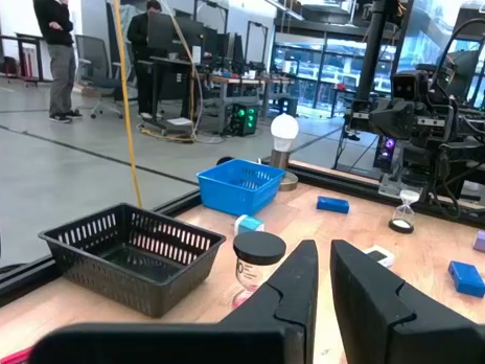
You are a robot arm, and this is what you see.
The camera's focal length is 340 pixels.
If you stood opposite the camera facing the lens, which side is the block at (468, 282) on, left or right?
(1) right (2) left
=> (2) left
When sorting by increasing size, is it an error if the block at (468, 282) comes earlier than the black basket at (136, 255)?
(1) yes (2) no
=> (2) no
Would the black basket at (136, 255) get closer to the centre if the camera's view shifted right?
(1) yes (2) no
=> (2) no
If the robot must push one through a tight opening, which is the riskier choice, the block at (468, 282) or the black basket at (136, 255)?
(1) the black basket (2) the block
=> (1) the black basket
